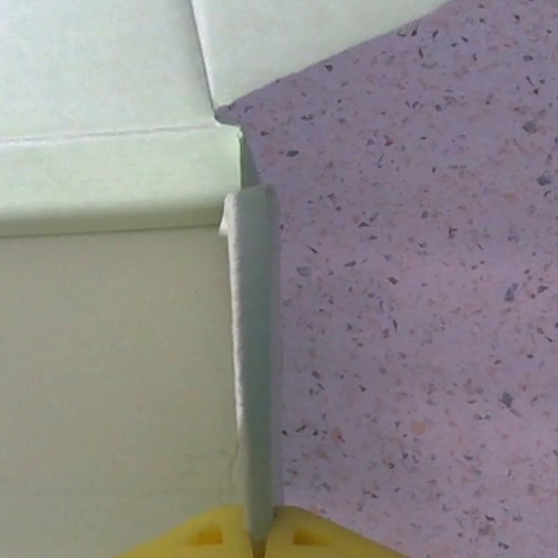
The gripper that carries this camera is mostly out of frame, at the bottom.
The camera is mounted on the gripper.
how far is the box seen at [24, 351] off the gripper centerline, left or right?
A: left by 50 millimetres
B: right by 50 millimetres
A
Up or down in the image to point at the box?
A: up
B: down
A
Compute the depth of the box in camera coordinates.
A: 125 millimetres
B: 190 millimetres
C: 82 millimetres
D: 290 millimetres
A
